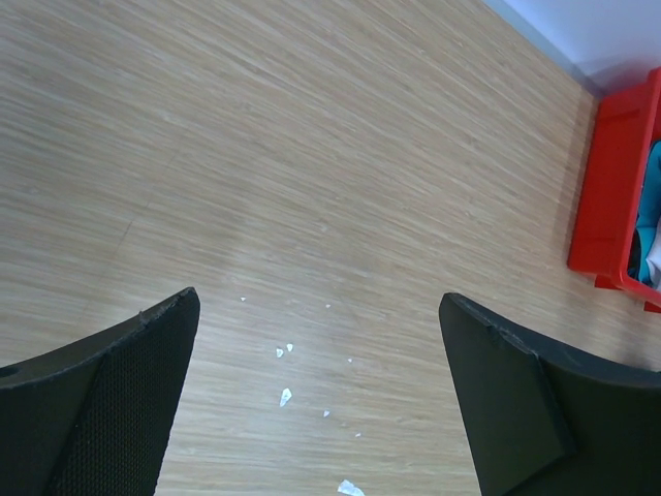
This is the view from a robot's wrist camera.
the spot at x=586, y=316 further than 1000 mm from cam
no
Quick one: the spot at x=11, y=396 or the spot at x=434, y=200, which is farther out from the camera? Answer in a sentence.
The spot at x=434, y=200 is the more distant one.
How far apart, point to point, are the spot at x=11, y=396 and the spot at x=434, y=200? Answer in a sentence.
I get 417 mm.
